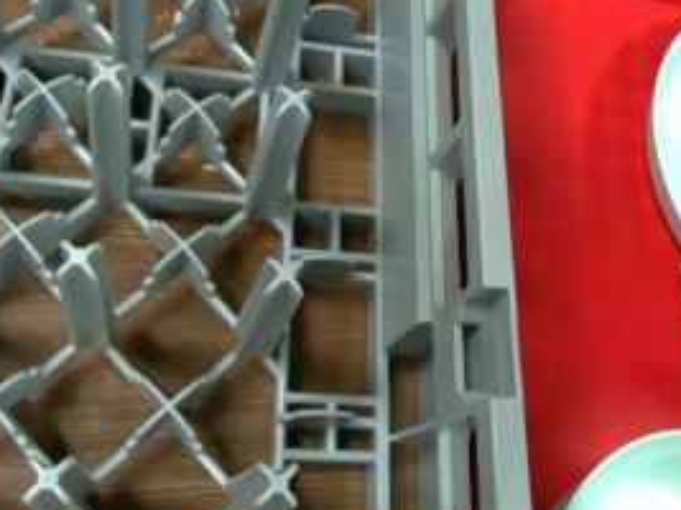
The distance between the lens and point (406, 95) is twelve inches.
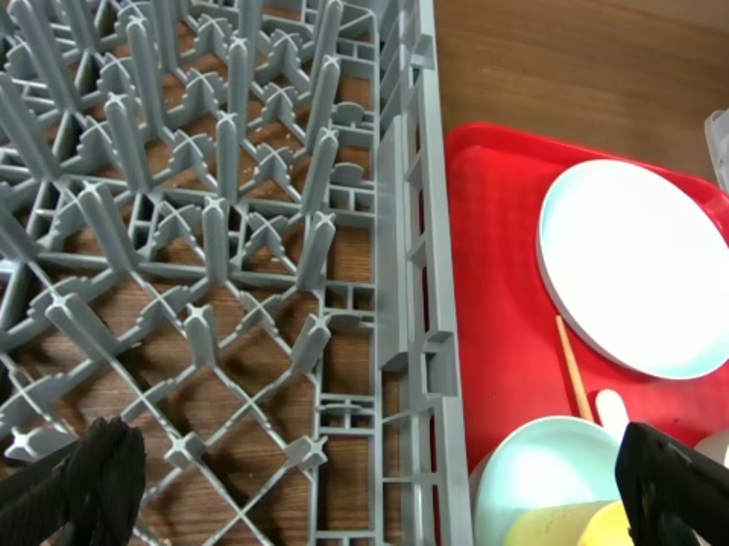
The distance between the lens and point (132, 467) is four inches.
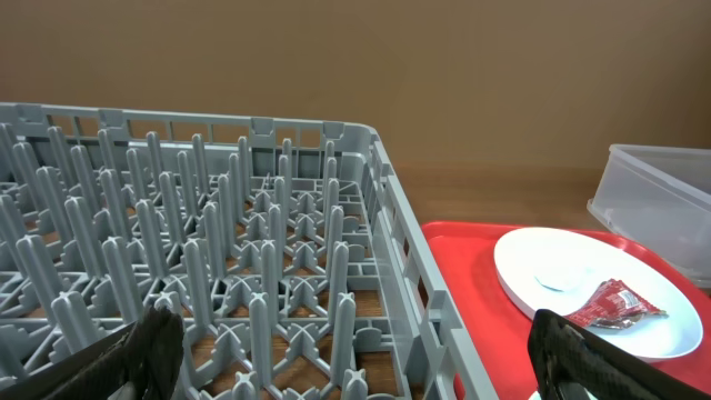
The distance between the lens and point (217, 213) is twelve inches.
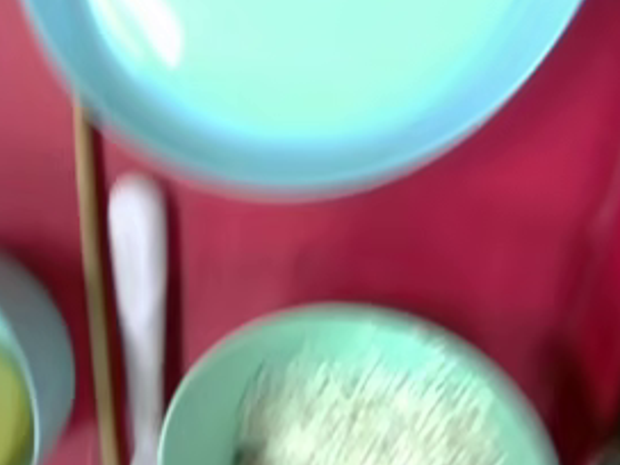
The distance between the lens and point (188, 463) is ten inches.
